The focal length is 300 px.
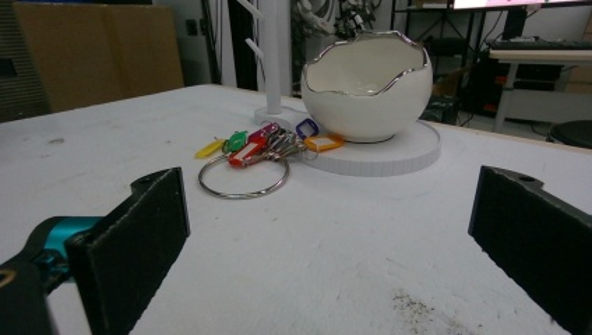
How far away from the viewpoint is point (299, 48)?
2971 mm

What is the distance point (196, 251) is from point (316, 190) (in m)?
0.110

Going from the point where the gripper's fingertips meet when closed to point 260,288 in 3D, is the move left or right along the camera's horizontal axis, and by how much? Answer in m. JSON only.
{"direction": "left", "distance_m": 0.028}

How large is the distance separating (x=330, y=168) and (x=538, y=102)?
5.475ft

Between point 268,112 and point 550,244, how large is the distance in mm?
390

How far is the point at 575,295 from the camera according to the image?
0.061 meters

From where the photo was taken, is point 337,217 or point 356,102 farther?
point 356,102

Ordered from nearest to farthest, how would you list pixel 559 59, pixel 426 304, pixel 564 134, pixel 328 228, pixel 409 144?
pixel 426 304, pixel 328 228, pixel 409 144, pixel 564 134, pixel 559 59

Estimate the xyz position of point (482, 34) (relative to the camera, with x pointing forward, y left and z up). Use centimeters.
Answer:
(248.9, -154.4, 109.9)

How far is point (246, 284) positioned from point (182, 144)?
248 millimetres

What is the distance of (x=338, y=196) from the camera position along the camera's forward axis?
24.9 centimetres

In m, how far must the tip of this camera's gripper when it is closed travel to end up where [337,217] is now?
0.116

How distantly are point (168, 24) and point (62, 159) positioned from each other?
1.818 m

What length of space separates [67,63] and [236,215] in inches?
75.00

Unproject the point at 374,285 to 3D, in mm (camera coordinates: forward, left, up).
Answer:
(161, -42, -63)

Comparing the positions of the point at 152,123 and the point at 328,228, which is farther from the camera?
the point at 152,123

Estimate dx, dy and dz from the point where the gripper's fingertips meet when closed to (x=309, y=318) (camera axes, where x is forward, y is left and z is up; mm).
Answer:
(32, 2, -66)

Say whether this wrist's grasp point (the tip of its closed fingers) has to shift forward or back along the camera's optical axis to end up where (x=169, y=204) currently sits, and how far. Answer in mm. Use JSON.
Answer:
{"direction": "back", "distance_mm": 30}

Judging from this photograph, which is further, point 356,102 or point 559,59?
point 559,59

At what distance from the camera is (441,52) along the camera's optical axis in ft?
8.507

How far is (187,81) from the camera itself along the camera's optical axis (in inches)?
93.86

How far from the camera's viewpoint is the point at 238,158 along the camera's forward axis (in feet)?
0.993

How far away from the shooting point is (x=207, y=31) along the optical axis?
163.0cm

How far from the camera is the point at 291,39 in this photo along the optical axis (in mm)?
2854

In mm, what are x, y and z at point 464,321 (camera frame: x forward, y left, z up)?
(139, -78, -71)

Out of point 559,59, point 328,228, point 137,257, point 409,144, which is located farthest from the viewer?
point 559,59

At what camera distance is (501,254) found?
8.0 centimetres
